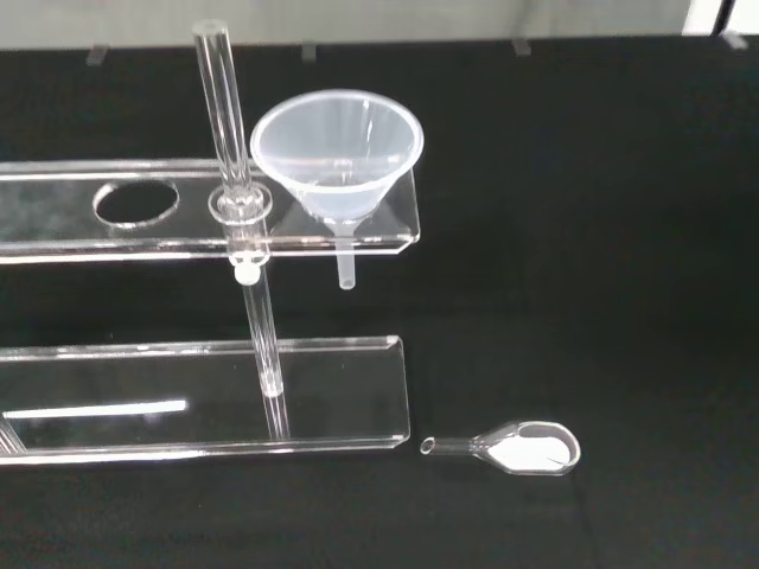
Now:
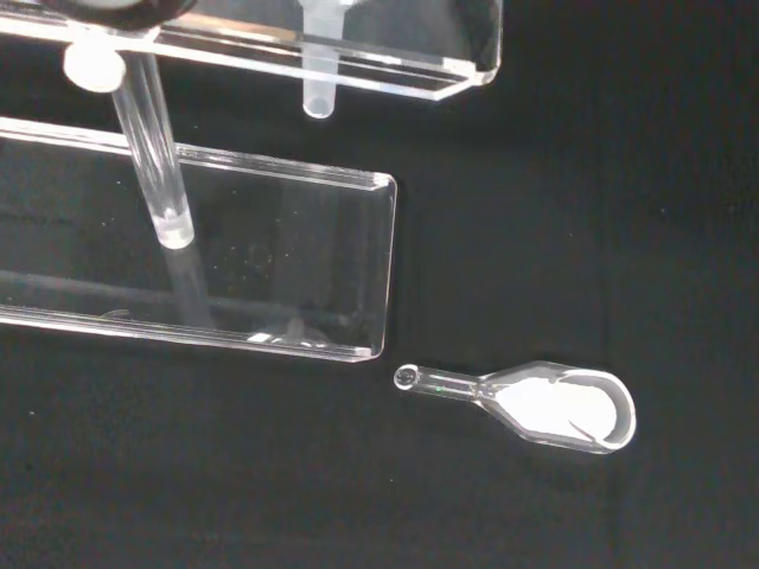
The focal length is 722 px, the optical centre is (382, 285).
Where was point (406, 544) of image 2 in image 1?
[445, 548]
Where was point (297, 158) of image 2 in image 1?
[338, 336]
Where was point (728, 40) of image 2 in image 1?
[600, 226]
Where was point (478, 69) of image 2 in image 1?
[409, 233]
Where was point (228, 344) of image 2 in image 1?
[310, 448]
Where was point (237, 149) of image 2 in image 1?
[302, 337]
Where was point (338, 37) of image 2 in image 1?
[351, 235]
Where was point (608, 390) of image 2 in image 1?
[559, 435]
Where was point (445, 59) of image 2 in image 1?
[397, 235]
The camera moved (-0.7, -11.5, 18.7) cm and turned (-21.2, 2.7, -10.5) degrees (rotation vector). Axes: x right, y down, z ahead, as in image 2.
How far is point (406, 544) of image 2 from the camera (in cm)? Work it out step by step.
Same point in image 1: (445, 548)
Lens distortion: small
With the camera's turn undone = (445, 548) rotated by (21.2, -2.7, 10.5) degrees = (386, 275)
Shift in y = 275 - 544 = -269 px
Pixels from centre = 275 - 285 = -10 px
Depth = (focal length * move down - pixels from centre * move ahead) / shift = (722 * (-11.5) - (-10) * 18.7) / (-269) = (-8303 - (-187)) / (-269) = -8116 / (-269) = 30.2 cm
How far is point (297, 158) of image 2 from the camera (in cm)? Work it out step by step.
Same point in image 1: (338, 336)
Lens distortion: small
With the camera's turn undone = (338, 336) rotated by (21.2, -2.7, 10.5) degrees = (317, 50)
Shift in y = 50 - 158 = -108 px
Pixels from centre = 50 - 285 = -235 px
Depth = (focal length * move down - pixels from centre * move ahead) / shift = (722 * (-11.5) - (-235) * 18.7) / (-108) = (-8303 - (-4394.5)) / (-108) = -3908.5 / (-108) = 36.2 cm
